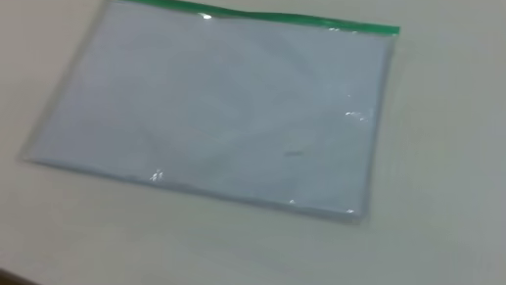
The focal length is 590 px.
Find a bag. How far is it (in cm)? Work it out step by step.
Position in the image: (215, 104)
Edges: (68, 70), (377, 125)
Span in pixels = sqrt((377 - 68)^2 + (125 - 70)^2) = 314 px
Physical span: about 31.3 cm
Distance = focal length * physical span / span in pixels = 590 * 31.3 / 314 = 58.8 cm
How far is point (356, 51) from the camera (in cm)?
64.0
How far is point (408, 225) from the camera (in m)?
0.533
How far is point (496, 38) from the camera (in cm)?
66.7
